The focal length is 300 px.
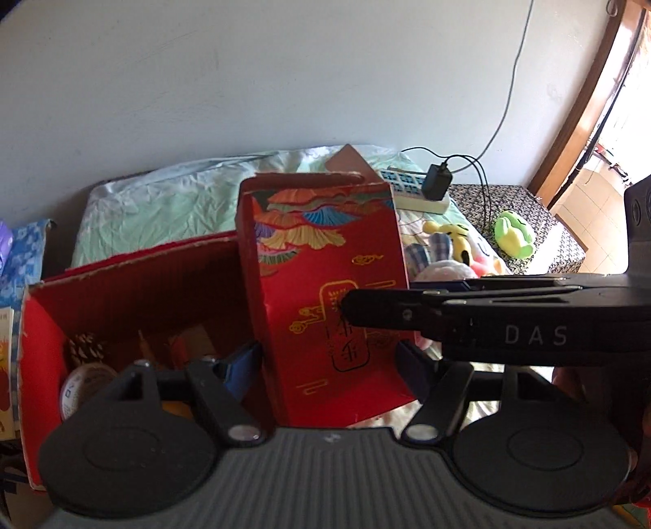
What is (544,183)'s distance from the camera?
1240 mm

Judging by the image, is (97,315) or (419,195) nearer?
(97,315)

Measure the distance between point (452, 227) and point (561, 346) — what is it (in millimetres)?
422

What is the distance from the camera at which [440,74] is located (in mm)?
642

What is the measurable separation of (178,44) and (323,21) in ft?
0.92

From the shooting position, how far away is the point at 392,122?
28.23 inches

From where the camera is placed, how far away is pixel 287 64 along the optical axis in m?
0.50

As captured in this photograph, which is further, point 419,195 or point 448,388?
point 419,195

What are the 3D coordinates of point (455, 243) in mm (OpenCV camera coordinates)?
(171, -39, 410)

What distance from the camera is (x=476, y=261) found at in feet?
1.41

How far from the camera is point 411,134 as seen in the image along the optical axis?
0.78 meters

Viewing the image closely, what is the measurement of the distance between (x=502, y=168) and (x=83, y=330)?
4.544 ft

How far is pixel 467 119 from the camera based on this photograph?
80.5 centimetres

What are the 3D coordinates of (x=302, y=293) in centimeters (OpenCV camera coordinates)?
(-1.5, 1.0, 14.0)

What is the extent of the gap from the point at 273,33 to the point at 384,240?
0.53 m

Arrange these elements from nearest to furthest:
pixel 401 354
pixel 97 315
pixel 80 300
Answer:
pixel 401 354
pixel 80 300
pixel 97 315

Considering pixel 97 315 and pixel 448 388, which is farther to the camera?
pixel 97 315

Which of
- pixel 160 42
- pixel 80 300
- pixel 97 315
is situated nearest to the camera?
pixel 80 300

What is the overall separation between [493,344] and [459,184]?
1097 millimetres

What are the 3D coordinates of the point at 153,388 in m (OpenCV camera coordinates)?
(-0.053, 0.034, 0.072)

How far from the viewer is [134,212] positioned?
43.5cm

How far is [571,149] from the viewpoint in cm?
110.4
